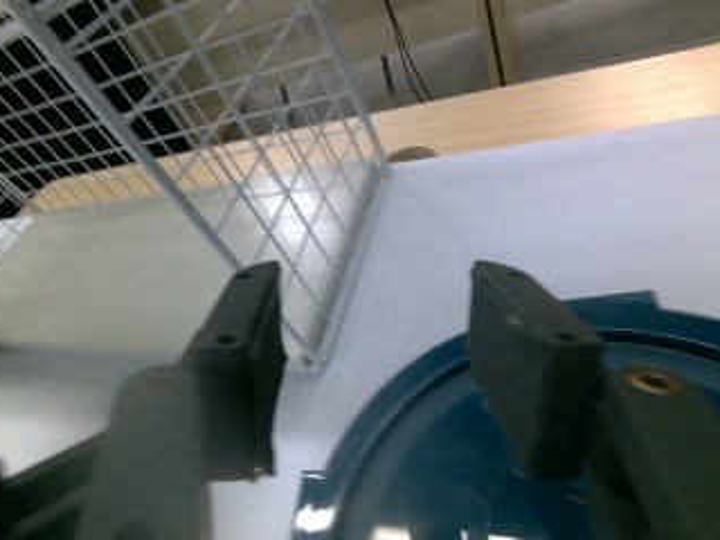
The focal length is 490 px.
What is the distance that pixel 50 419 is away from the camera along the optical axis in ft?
0.98

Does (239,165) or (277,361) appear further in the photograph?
(239,165)

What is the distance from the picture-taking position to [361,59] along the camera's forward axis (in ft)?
6.04

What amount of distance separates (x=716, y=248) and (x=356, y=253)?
0.562 feet

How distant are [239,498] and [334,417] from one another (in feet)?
0.18

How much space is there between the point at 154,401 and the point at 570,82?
1.243 feet

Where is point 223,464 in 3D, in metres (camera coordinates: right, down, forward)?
(-0.021, 0.030, 0.073)

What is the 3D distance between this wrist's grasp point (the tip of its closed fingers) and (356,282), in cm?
16.7

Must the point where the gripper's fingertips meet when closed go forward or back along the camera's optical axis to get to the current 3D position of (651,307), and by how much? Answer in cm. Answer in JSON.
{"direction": "forward", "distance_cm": 2.4}

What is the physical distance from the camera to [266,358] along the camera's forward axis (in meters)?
0.08

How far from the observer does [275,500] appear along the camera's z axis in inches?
8.31

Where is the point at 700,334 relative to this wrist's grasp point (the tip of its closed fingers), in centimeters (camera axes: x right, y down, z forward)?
(8.3, 1.0, 1.5)

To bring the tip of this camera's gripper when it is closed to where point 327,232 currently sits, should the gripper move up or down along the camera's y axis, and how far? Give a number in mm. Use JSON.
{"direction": "up", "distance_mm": 29}

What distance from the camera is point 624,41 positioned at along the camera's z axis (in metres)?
1.41

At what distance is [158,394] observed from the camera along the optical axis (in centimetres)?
6.5

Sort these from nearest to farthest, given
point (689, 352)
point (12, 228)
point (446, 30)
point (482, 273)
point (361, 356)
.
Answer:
point (482, 273)
point (689, 352)
point (361, 356)
point (12, 228)
point (446, 30)

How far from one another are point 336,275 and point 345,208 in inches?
2.08

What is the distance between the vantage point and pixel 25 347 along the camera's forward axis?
0.35 metres

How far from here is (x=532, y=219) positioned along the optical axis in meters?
0.26

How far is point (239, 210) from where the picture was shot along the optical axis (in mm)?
348

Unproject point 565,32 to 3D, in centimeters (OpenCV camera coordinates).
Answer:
(63.4, -73.4, 153.6)

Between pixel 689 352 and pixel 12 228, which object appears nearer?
pixel 689 352

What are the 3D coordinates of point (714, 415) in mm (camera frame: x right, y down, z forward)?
(44, 18, 63)

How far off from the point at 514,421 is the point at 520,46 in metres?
1.74

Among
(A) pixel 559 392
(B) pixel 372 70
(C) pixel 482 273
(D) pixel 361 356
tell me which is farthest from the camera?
(B) pixel 372 70

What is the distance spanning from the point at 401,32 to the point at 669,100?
5.111 ft
